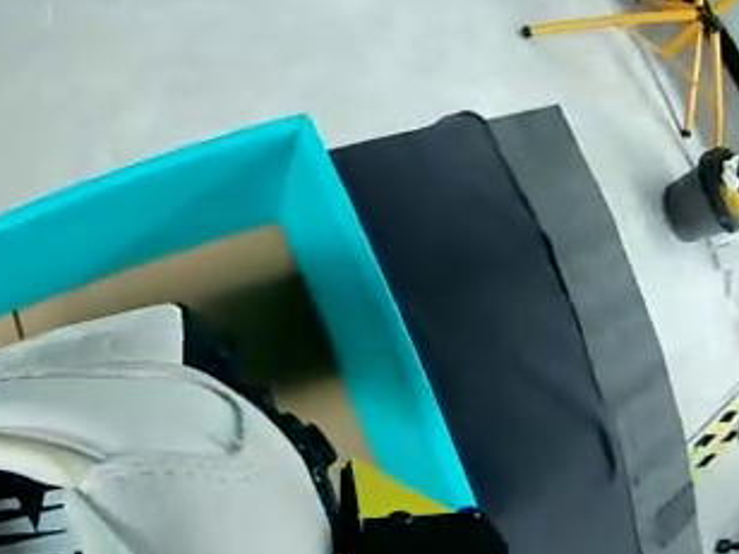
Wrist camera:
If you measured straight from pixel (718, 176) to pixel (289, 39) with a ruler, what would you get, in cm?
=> 139.3
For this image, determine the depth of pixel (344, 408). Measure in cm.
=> 34.7
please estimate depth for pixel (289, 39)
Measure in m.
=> 1.308
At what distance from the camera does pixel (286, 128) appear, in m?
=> 0.238
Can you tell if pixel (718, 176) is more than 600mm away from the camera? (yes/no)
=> Yes.
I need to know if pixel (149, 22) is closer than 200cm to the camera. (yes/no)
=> Yes.
